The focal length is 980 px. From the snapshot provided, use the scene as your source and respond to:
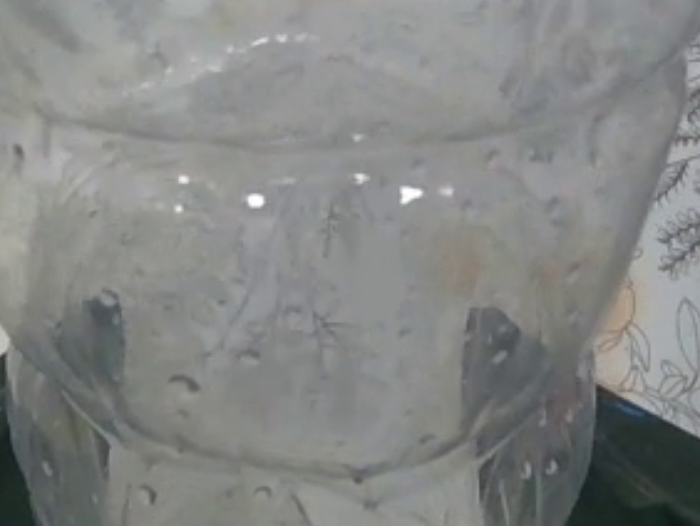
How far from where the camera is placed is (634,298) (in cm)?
28.0

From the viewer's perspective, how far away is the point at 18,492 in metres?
0.098

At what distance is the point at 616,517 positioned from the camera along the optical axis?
7.8 cm

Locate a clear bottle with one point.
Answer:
(309,351)

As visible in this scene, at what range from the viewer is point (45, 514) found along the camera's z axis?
0.344 ft

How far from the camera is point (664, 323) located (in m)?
0.279

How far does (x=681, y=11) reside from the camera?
1.041 ft
